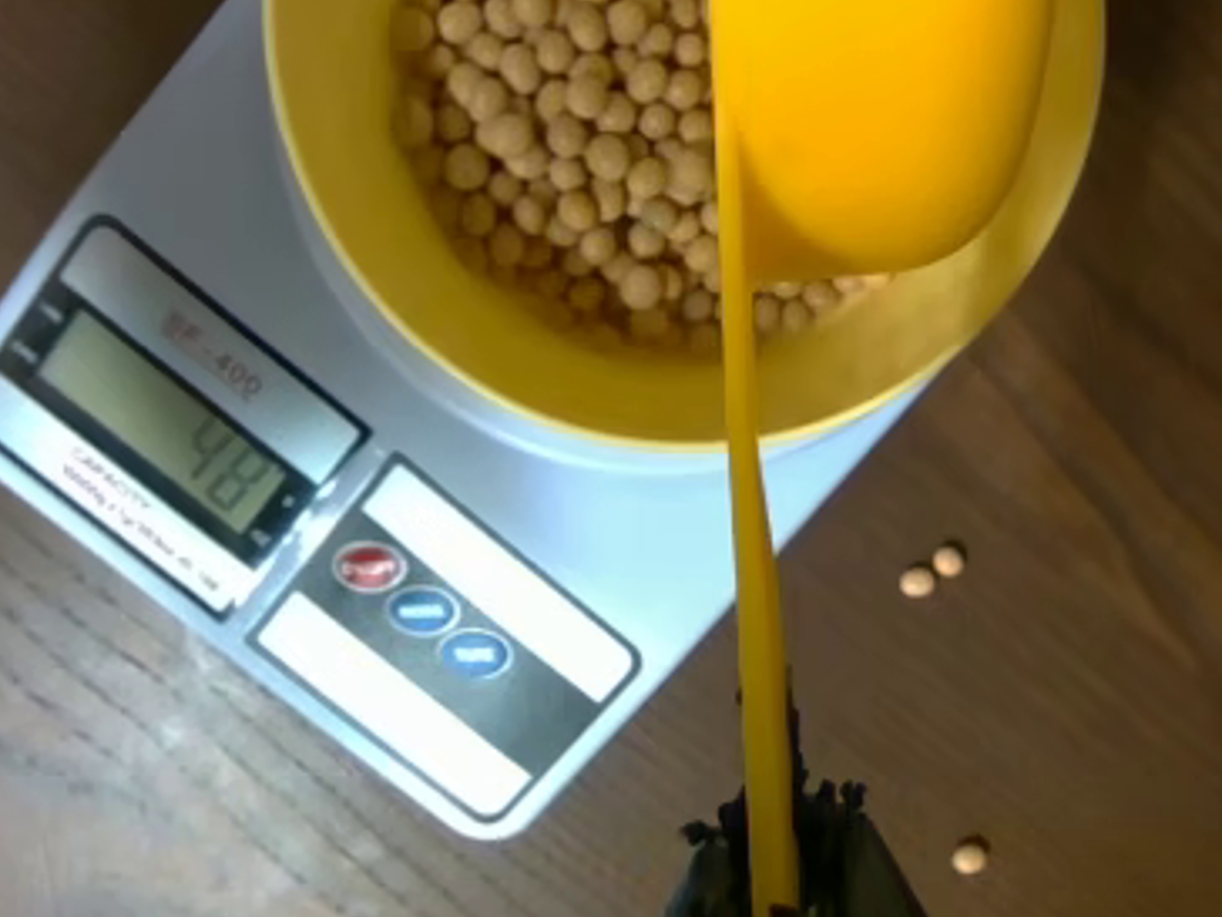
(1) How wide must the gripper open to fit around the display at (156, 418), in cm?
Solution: That'd be about 1.7 cm.
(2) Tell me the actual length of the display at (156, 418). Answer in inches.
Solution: Roughly 2.0 in.
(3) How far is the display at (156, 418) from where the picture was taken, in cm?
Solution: Somewhere near 22.1 cm.
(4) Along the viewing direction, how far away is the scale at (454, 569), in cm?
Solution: It's 22.8 cm away.
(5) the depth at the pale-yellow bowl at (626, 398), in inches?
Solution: 6.9 in.
